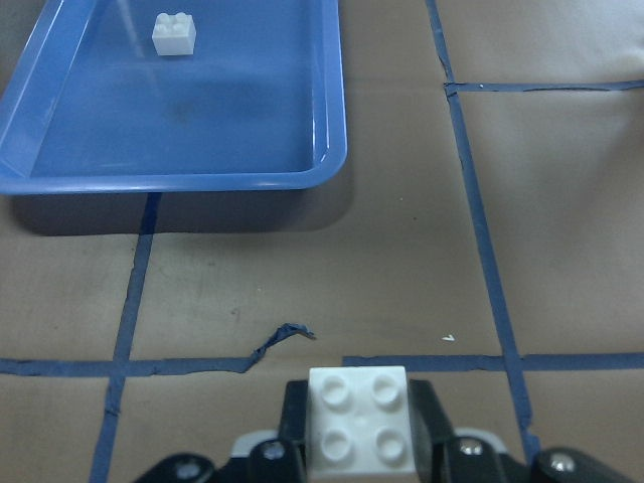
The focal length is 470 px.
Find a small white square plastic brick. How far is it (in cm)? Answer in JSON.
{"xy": [175, 32], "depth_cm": 41.6}
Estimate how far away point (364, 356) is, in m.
0.287
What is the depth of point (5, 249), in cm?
32.6
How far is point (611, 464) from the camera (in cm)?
25.6
